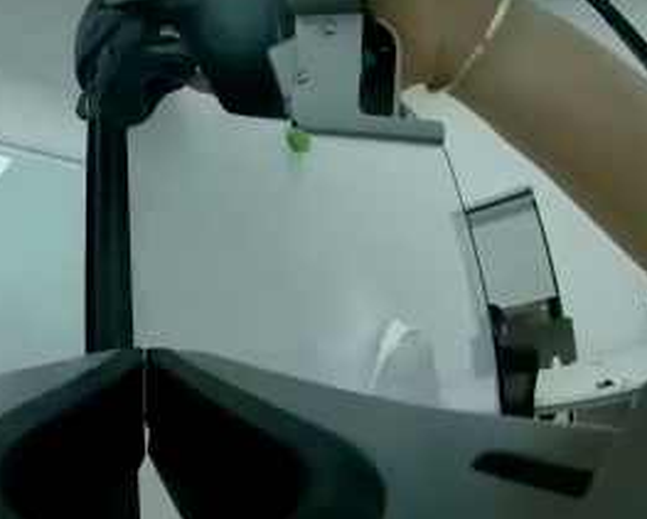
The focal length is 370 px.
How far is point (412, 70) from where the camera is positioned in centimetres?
16.5

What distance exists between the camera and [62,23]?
1734 mm

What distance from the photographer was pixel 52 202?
1.748 metres

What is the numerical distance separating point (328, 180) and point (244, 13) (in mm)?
206

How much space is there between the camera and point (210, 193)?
0.204 m

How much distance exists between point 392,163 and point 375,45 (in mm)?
433

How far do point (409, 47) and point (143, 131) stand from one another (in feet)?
0.442

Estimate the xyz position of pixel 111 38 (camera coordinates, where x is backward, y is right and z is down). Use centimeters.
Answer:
(-13.2, -9.0, -10.3)

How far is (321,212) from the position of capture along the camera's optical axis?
320mm

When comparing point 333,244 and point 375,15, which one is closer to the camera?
point 375,15

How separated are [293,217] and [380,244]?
0.559 feet

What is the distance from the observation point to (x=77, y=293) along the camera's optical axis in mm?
1867

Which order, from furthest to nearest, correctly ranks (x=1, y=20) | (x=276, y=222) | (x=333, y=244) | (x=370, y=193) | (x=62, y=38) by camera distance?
(x=62, y=38)
(x=1, y=20)
(x=370, y=193)
(x=333, y=244)
(x=276, y=222)

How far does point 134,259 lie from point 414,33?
0.159m

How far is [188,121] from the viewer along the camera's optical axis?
0.201m

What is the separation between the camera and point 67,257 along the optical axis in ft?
5.984

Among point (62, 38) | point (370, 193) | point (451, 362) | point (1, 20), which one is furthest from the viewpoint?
point (62, 38)

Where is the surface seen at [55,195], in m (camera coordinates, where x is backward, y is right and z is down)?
(-1.766, -1.538, -0.335)

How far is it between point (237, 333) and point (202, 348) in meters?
0.027

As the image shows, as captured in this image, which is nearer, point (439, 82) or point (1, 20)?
point (439, 82)

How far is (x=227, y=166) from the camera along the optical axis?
22.4 centimetres

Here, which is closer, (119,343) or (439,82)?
(119,343)

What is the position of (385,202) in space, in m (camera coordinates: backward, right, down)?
(-0.485, 0.076, -0.067)
